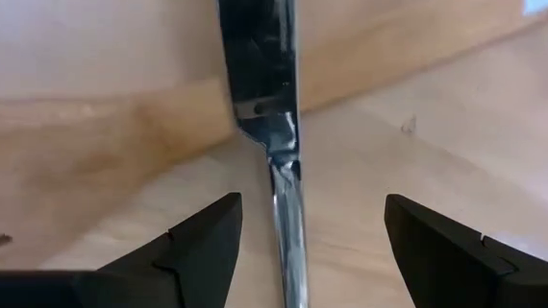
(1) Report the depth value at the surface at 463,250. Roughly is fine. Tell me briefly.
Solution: The camera is 0.06 metres from the surface at 463,250.
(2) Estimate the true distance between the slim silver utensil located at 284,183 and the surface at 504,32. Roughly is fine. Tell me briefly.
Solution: It's about 0.11 metres.
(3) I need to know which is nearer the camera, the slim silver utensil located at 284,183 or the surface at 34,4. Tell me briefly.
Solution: The surface at 34,4 is closest.
